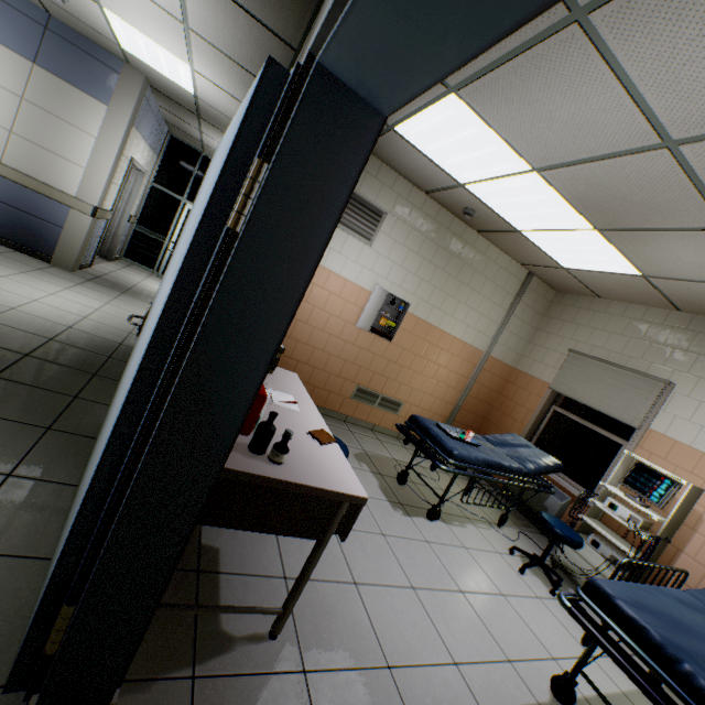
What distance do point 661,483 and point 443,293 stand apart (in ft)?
10.6

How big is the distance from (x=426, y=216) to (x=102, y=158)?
5.11 meters

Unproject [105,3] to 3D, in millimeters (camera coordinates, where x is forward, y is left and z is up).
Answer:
(3814, 2676, 3773)

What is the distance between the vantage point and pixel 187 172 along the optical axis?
28.8 feet

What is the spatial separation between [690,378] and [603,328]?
4.03 feet

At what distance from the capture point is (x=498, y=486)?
5.50 m

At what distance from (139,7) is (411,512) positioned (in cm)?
577

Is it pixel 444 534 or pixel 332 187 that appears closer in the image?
pixel 332 187

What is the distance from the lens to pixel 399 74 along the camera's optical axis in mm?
716

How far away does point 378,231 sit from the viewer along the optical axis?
14.9 ft

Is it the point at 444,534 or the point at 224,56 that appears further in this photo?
the point at 224,56

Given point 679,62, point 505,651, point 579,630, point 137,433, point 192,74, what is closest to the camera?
point 137,433

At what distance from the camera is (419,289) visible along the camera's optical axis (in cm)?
500

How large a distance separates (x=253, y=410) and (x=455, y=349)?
4882 mm

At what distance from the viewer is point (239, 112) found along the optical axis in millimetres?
1116

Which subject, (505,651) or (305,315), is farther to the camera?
(305,315)

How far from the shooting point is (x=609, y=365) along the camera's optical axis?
4691 millimetres

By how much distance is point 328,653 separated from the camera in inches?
69.4

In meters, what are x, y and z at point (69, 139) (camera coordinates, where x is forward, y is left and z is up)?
(5.34, 4.28, 3.23)

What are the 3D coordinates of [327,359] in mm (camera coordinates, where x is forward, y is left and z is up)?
(4832, 340, -98)

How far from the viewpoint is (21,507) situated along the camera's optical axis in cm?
173

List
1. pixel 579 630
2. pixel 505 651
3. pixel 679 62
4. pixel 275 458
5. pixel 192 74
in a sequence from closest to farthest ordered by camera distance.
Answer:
pixel 275 458 < pixel 679 62 < pixel 505 651 < pixel 579 630 < pixel 192 74

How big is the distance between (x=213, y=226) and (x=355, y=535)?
2.58m
